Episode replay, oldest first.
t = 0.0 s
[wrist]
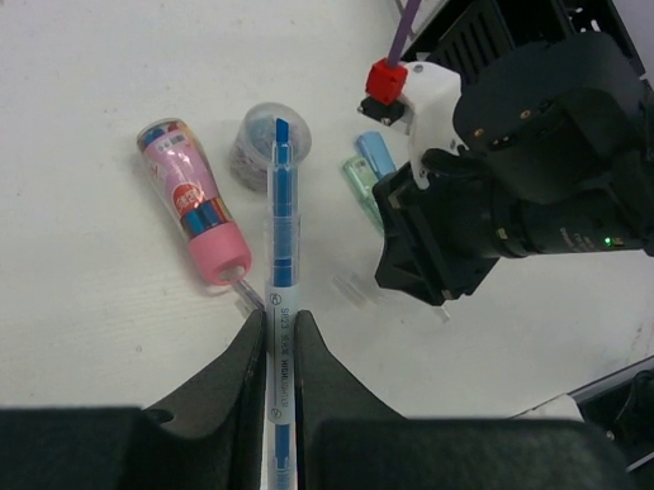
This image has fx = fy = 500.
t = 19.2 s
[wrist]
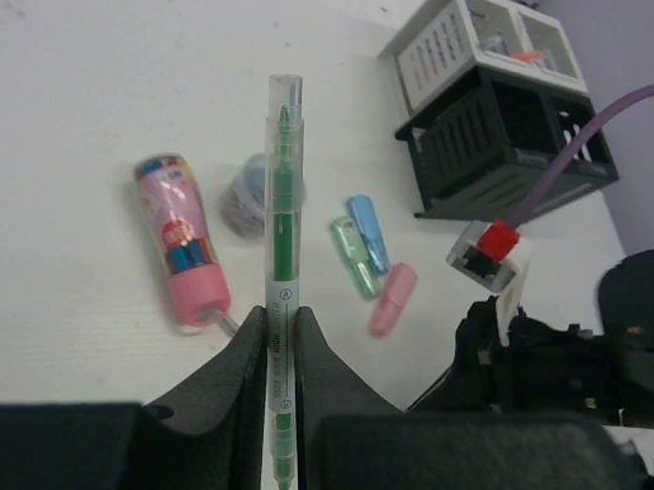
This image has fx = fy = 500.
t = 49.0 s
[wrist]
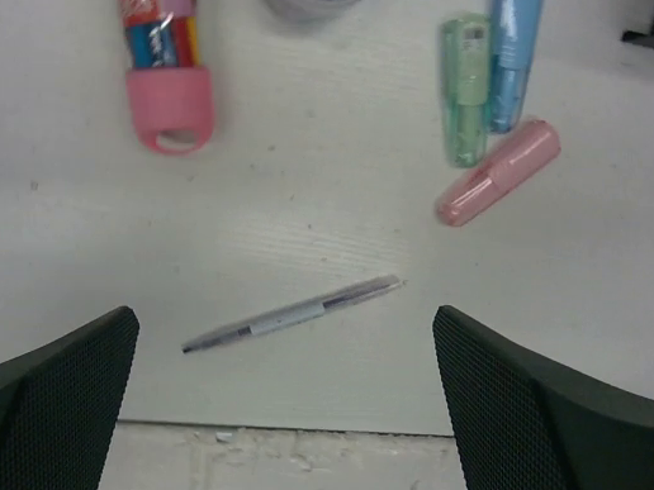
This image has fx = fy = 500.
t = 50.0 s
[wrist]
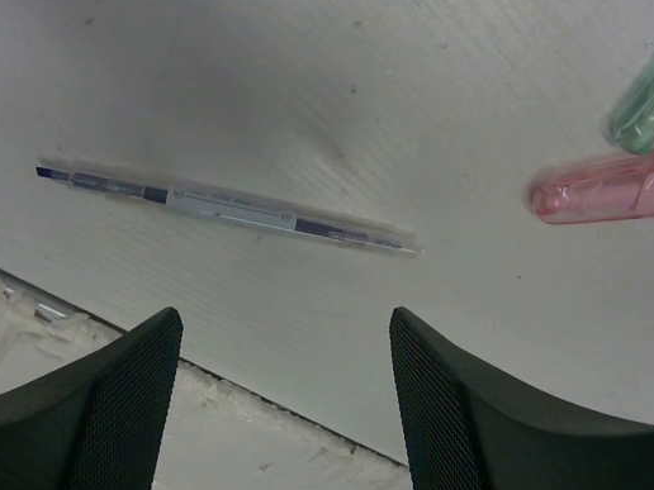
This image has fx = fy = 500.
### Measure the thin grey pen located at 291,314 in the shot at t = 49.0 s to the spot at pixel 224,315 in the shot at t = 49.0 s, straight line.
4.4 cm

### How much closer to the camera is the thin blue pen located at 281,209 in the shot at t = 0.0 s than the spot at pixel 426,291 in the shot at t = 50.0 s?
9.0 cm

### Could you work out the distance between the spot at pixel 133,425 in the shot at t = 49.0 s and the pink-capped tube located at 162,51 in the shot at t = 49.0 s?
23.0 cm

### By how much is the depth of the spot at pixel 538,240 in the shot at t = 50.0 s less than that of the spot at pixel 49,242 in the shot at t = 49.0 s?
6.3 cm

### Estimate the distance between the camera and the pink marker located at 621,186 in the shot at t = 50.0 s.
19.0 cm

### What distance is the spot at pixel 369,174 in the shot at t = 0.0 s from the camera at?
48.0 cm

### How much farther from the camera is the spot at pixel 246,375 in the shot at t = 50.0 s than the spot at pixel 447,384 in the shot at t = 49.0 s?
10.4 cm

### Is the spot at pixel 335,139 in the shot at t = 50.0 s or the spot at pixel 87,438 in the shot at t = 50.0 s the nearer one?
the spot at pixel 87,438 in the shot at t = 50.0 s

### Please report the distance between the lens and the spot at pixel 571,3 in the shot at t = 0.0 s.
52.6 cm

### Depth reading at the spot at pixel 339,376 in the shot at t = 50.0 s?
24.9 cm

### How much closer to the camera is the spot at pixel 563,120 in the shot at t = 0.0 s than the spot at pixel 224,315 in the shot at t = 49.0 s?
10.1 cm

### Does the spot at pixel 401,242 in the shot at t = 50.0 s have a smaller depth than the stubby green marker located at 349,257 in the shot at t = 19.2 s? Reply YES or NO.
YES

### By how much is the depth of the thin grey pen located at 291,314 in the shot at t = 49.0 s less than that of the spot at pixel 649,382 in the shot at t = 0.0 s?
20.2 cm

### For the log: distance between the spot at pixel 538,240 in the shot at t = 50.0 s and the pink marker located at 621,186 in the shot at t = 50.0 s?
3.7 cm

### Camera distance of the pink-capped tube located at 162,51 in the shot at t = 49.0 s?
23.4 cm

